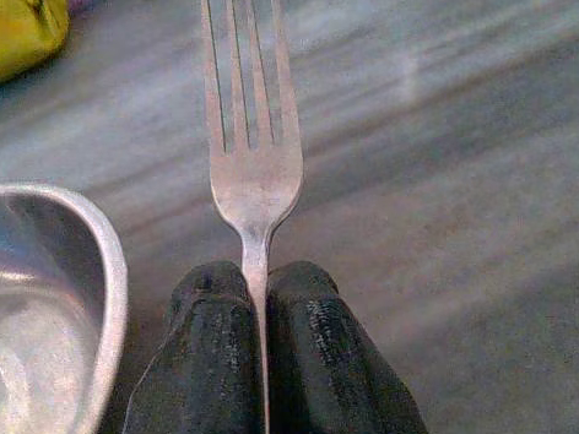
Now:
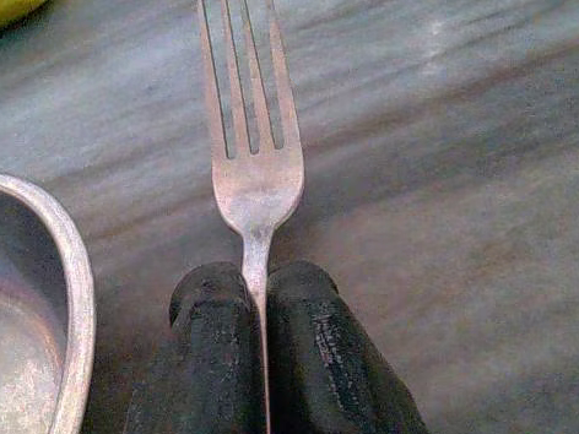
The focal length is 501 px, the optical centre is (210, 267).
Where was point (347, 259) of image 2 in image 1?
[321, 236]
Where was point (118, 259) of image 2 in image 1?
[138, 250]
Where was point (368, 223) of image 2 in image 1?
[337, 210]
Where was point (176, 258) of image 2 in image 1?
[186, 244]
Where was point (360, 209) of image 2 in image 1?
[330, 199]
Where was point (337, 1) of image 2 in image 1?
[309, 44]
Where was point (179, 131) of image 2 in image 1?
[182, 151]
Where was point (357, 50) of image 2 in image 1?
[326, 82]
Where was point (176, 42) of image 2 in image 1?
[174, 81]
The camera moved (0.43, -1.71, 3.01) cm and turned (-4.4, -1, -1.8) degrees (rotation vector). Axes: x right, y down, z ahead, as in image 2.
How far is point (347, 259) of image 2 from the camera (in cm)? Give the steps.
Same point in image 1: (321, 236)
Lens distortion: small
Without the rotation = (321, 236) rotated by (4.4, 1, 1.8) degrees = (333, 201)
Parallax in y = 201 - 259 = -58 px
Pixels from centre = 201 - 267 = -66 px
Depth = (focal length * move down - pixels from centre * move ahead) / parallax = (501 * (-1.71) - (-66) * 3.01) / (-58) = (-856.71 - (-198.66)) / (-58) = -658.05 / (-58) = 11.3 cm
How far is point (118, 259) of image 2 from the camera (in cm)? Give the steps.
Same point in image 1: (138, 250)
Lens distortion: small
Without the rotation = (138, 250) rotated by (4.4, 1, 1.8) degrees = (148, 209)
Parallax in y = 209 - 259 = -50 px
Pixels from centre = 209 - 267 = -58 px
Depth = (focal length * move down - pixels from centre * move ahead) / parallax = (501 * (-1.71) - (-58) * 3.01) / (-50) = (-856.71 - (-174.58)) / (-50) = -682.13 / (-50) = 13.6 cm
